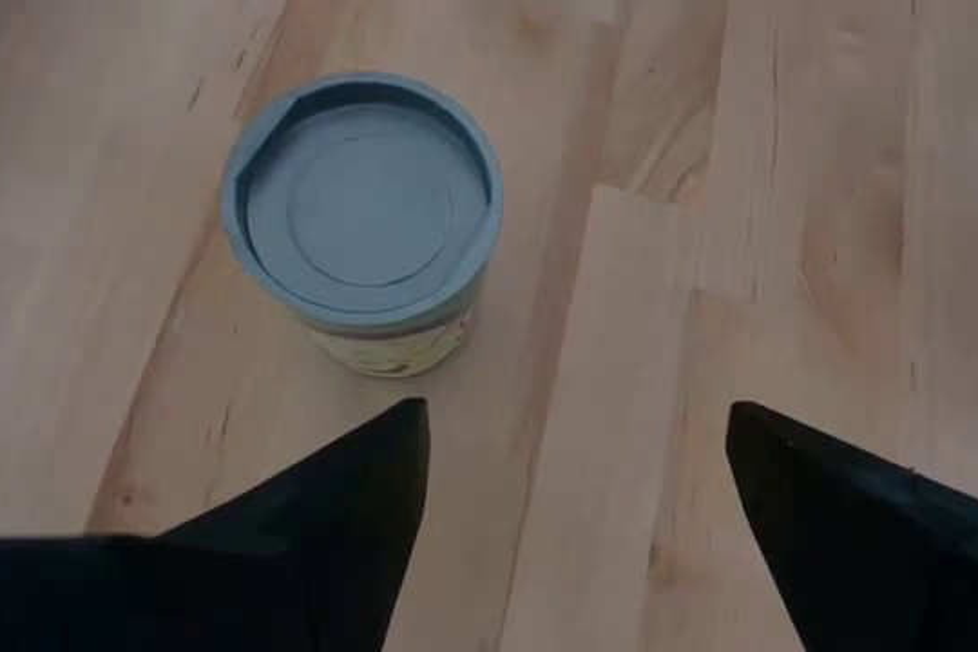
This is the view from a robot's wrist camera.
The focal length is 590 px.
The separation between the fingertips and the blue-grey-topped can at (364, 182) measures 87 mm.
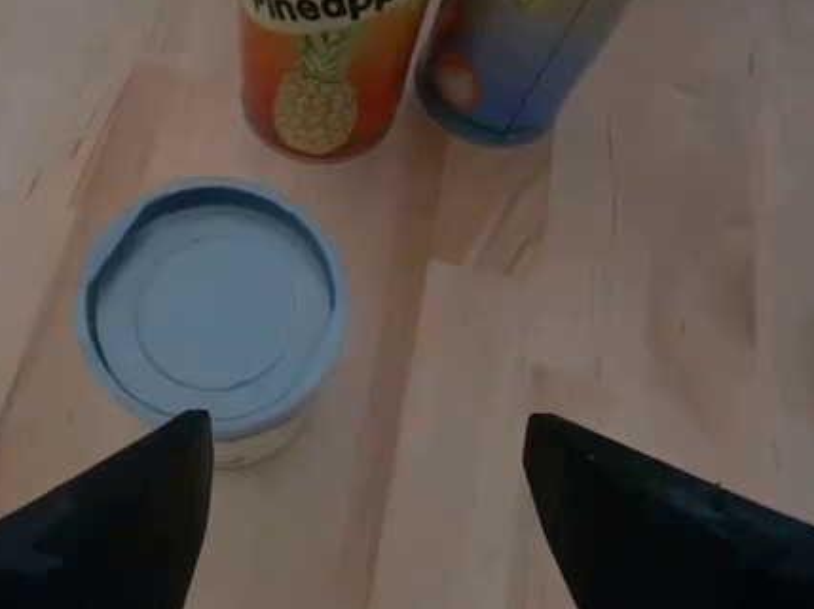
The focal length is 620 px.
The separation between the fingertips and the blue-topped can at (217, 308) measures 65 mm.
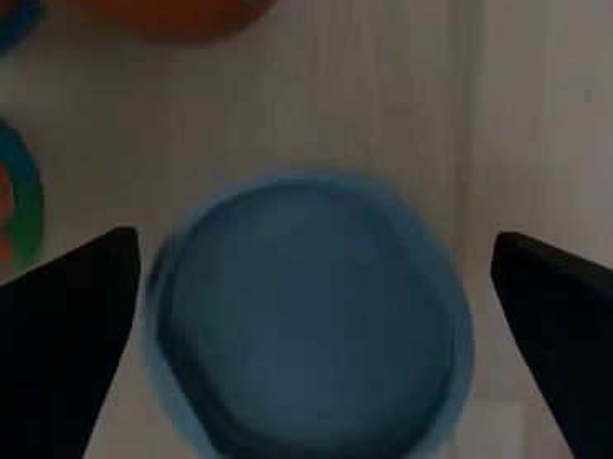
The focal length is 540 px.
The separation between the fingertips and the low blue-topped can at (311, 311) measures 11 mm.
